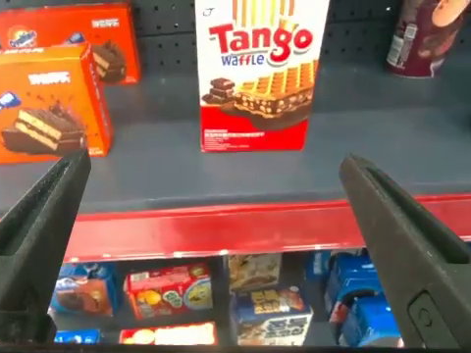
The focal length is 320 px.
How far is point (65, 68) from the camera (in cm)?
27.0
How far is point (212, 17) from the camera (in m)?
0.238
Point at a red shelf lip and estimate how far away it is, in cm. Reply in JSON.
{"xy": [268, 230], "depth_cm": 26.2}
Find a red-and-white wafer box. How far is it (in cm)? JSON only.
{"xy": [263, 78], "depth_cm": 26.9}
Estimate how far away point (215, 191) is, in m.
0.273
